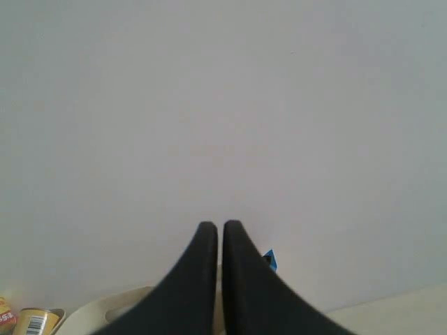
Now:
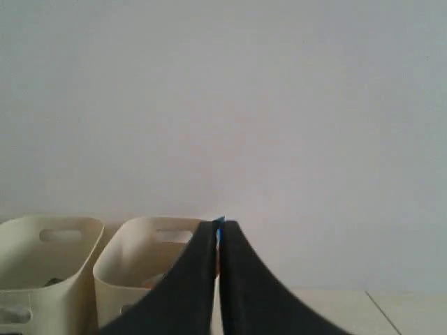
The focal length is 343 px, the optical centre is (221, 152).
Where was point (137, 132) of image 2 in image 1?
[165, 185]
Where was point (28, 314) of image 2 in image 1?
out of view
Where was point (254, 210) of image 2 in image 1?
[300, 227]
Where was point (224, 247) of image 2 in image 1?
on the gripper
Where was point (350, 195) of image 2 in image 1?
[394, 185]
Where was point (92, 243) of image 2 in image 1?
hidden
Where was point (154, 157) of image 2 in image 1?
[187, 204]
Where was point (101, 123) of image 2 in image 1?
[130, 188]
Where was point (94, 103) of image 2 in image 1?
[119, 171]
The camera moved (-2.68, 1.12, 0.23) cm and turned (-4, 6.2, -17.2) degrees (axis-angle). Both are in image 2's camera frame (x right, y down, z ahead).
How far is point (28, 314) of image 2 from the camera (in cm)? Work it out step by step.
In image 1: out of view, so can't triangulate
Depth ≈ 43.7 cm
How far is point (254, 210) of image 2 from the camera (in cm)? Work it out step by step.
In image 1: (300, 227)
Lens distortion: small
Without the rotation = (300, 227) rotated by (4, -6.2, 17.2) degrees = (240, 216)
Shift in x = 240 − 254 = -14 px
Pixels from centre = 240 − 221 = 19 px
Depth = (focal length × move right − pixels from centre × move ahead) / shift = (343 × (-2.68) − 19 × 0.23) / (-14) = (-919.24 − 4.37) / (-14) = -923.61 / (-14) = 66.0 cm
